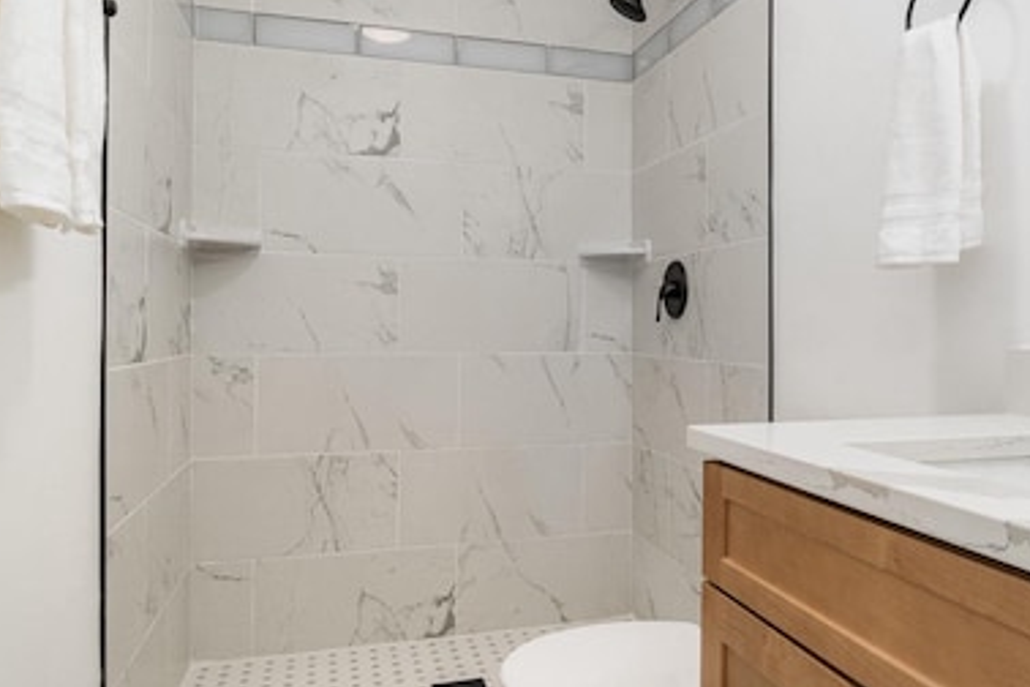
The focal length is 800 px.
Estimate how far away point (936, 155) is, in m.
1.223
